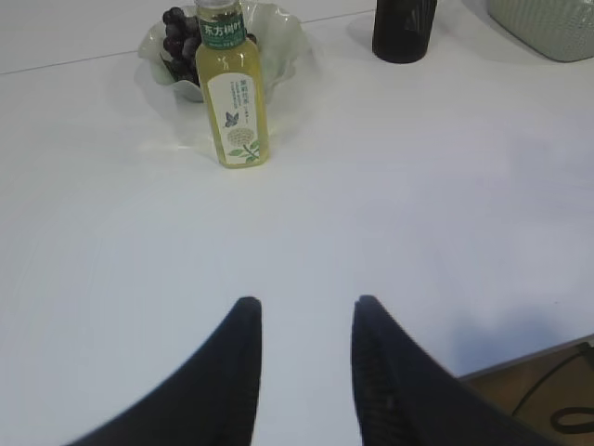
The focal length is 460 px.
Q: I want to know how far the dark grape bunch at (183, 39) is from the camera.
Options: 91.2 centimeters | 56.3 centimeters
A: 56.3 centimeters
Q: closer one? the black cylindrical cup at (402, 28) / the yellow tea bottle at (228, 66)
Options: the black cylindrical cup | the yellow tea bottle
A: the yellow tea bottle
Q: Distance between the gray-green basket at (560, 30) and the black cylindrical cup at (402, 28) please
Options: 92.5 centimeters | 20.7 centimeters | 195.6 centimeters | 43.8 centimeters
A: 20.7 centimeters
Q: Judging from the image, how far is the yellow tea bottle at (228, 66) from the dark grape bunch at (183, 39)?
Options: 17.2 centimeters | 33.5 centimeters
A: 17.2 centimeters
